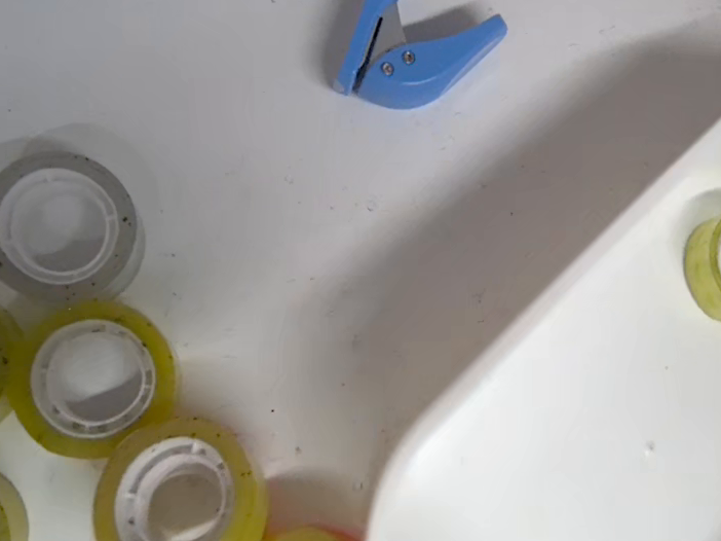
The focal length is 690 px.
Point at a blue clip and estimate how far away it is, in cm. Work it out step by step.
Position in the image: (400, 73)
Endpoints: (362, 8), (455, 82)
Apparent span = √((455 - 362)² + (82 - 8)²) = 119 px
Actual span ≈ 4.1 cm
Distance = focal length × actual span / apparent span = 690 × 4.1 / 119 = 23.8 cm
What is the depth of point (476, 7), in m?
0.29
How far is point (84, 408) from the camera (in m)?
0.23
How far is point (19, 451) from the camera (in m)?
0.23
